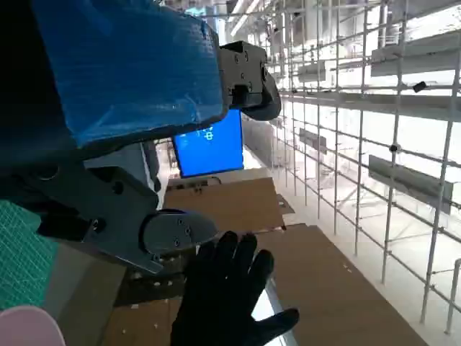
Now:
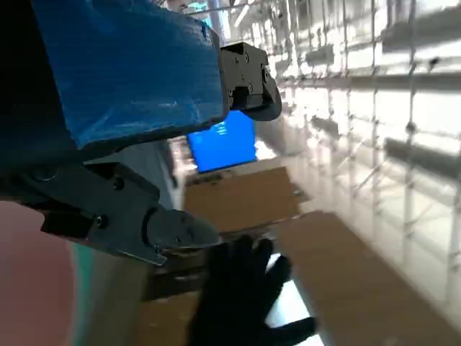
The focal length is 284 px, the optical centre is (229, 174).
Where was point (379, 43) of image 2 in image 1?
[369, 63]
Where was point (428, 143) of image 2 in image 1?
[411, 163]
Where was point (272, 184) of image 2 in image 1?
[257, 193]
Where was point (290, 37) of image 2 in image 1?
[284, 50]
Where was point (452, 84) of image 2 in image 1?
[436, 108]
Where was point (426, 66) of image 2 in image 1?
[412, 89]
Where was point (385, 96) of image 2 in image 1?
[372, 114]
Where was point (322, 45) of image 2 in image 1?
[314, 60]
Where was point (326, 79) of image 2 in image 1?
[316, 94]
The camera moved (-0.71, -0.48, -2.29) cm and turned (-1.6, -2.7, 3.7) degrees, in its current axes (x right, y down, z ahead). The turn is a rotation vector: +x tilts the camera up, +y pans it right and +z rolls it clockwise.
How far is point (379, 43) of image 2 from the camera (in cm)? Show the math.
Same point in image 1: (369, 63)
Lens distortion: small
Corrected for the turn = (369, 63) rotated by (1.6, 2.7, -3.7) degrees = (380, 41)
Disparity in y = 41 − 43 = -2 px, too small to triangulate
Depth by eye ≈ 278.7 cm
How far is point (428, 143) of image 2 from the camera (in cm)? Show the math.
Same point in image 1: (411, 163)
Lens distortion: small
Corrected for the turn = (411, 163) rotated by (1.6, 2.7, -3.7) degrees = (429, 142)
Disparity in x = 429 − 428 = 1 px, too small to triangulate
Depth by eye ≈ 253.2 cm
